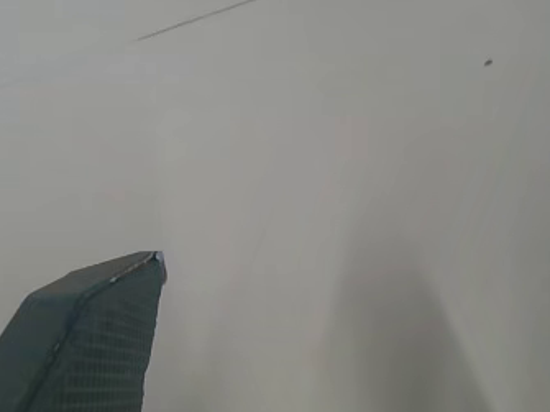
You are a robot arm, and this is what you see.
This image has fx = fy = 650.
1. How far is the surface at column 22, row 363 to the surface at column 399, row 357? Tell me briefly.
Straight line: 9.2 cm.
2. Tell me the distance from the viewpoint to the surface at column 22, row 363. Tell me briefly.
It's 6.5 cm away.
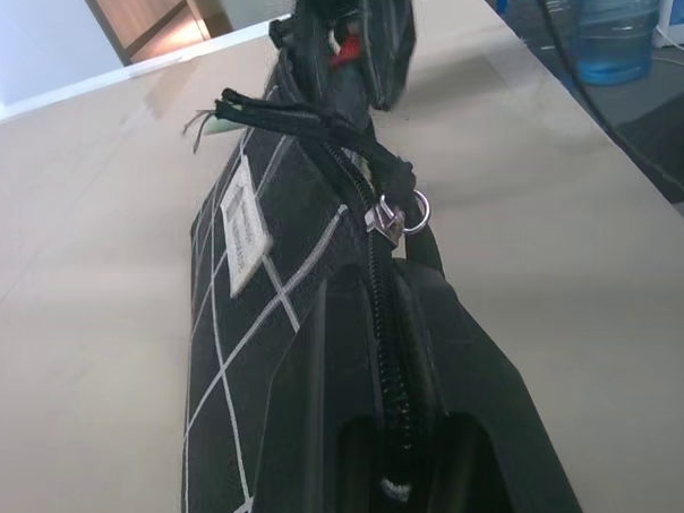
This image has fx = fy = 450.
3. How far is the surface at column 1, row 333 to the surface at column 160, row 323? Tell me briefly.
Straight line: 13.3 cm.
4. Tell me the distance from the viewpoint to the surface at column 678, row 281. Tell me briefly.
It's 16.7 cm away.
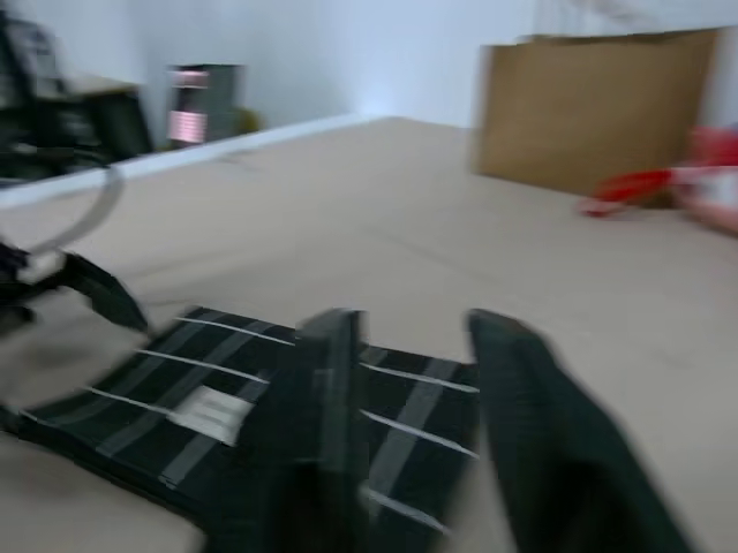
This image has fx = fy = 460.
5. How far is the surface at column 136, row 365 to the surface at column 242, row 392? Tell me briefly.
Straight line: 7.5 cm.
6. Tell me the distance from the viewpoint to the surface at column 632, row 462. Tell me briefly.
It's 6.1 cm away.
